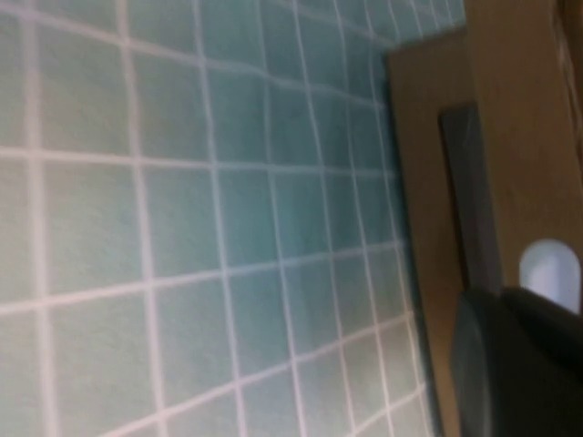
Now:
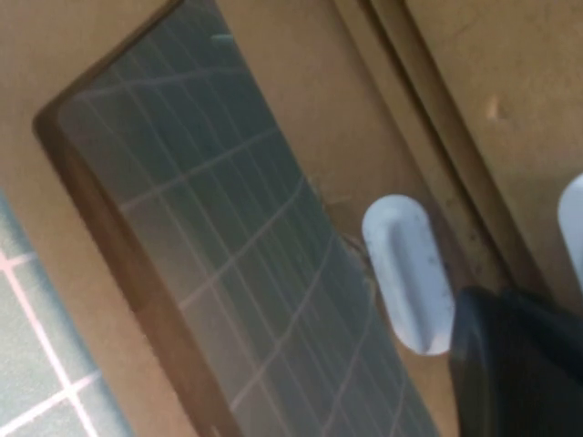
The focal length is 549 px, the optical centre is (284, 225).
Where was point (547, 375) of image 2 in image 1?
on the gripper
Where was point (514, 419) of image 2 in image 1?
on the gripper
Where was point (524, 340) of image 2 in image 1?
on the gripper
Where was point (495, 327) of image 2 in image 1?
on the gripper
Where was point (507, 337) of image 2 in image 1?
on the gripper
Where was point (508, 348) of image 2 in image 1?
on the gripper
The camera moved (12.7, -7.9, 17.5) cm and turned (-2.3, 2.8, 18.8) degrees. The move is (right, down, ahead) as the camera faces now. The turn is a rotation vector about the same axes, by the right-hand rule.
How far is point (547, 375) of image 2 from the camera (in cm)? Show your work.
In image 1: it moves with the camera, so can't triangulate
Depth by eye ≈ 6.1 cm
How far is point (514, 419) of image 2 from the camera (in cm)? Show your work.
In image 1: it moves with the camera, so can't triangulate
Depth by eye ≈ 4.8 cm
